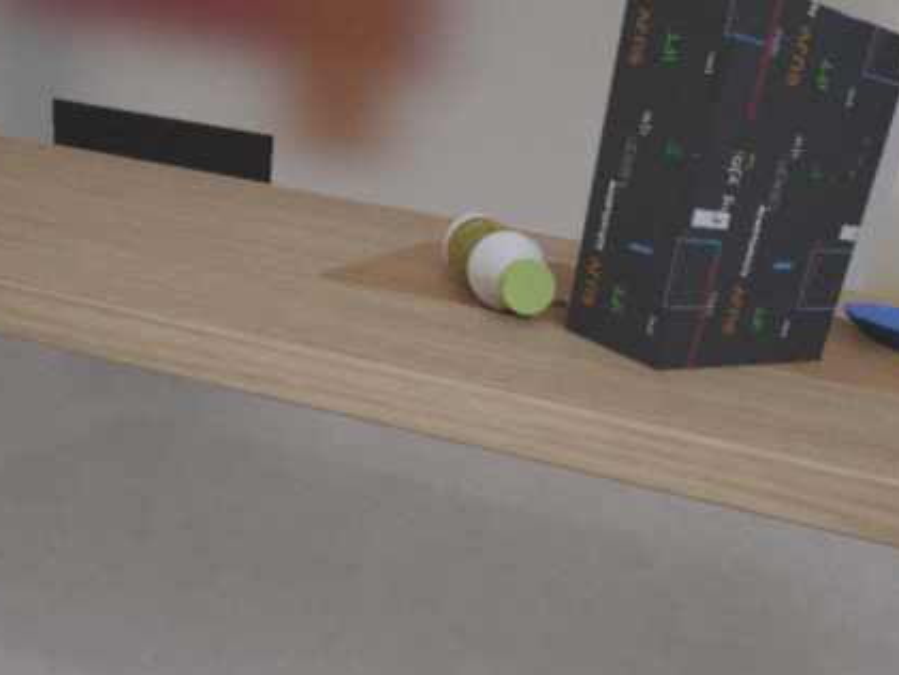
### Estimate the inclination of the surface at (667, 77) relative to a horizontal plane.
90 degrees

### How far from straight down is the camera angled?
76 degrees

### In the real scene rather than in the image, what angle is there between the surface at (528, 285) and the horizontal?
90 degrees

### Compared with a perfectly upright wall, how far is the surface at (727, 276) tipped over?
0 degrees

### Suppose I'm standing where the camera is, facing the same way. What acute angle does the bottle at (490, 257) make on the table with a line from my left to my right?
79 degrees

